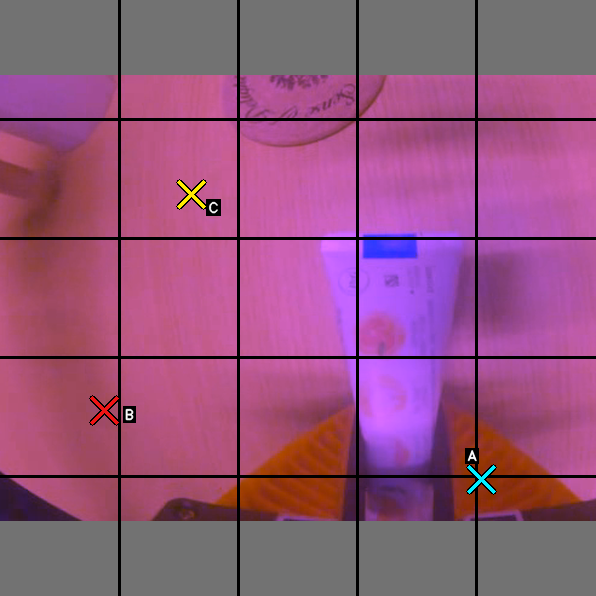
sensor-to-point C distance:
20cm
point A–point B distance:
25cm
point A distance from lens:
9cm
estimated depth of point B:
25cm
